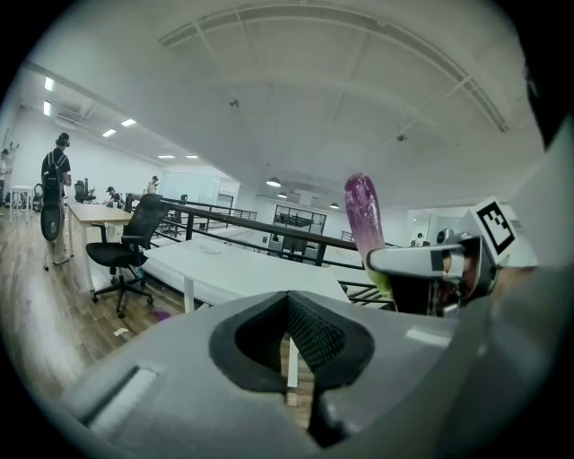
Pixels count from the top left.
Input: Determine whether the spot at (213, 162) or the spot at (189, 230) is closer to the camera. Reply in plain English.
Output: The spot at (189, 230), I think.
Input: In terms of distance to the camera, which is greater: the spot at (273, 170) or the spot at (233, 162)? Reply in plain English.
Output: The spot at (273, 170).
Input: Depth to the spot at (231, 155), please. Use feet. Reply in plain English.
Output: Estimated at 12.8 feet.
